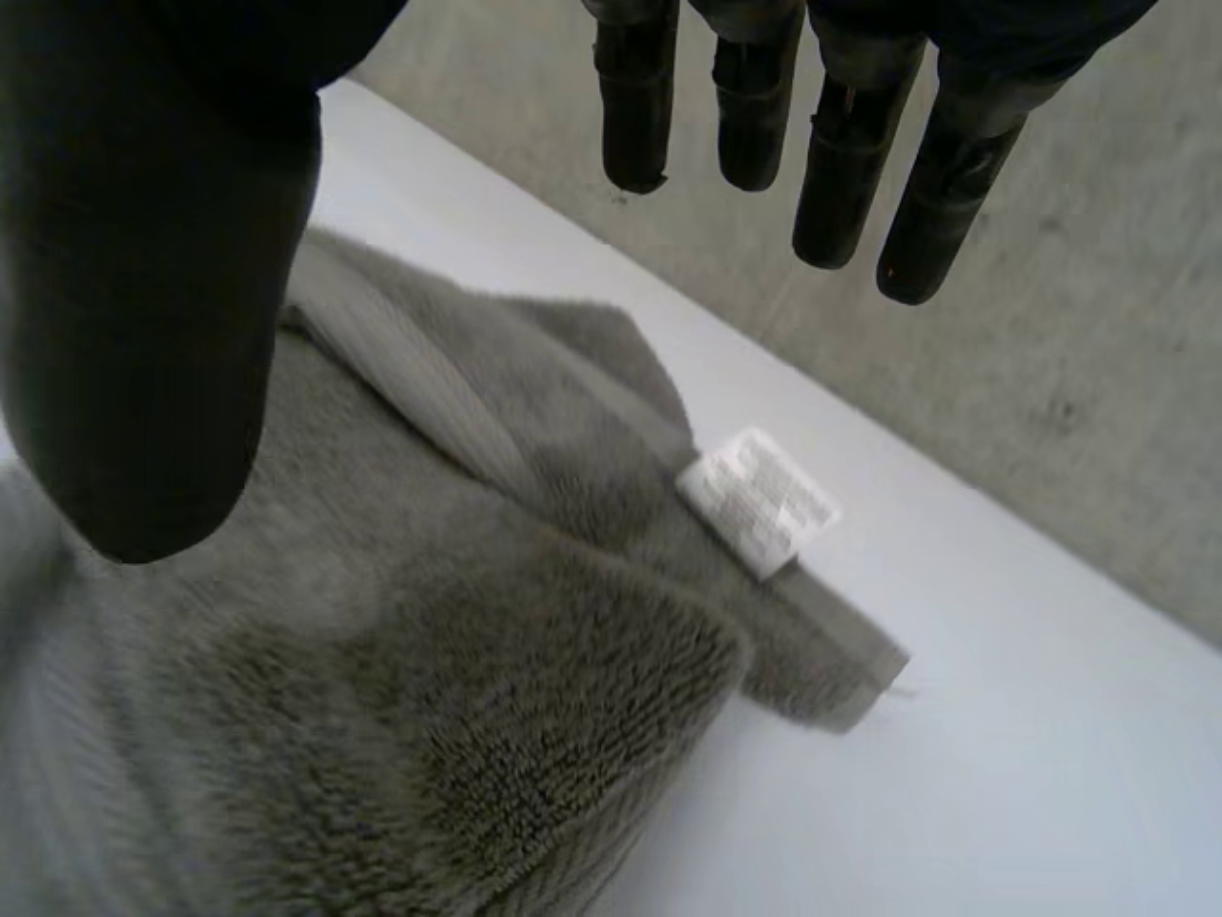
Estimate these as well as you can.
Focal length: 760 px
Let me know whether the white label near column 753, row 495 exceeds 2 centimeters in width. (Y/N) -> Y
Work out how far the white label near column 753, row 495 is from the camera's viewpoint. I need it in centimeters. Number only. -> 25.9
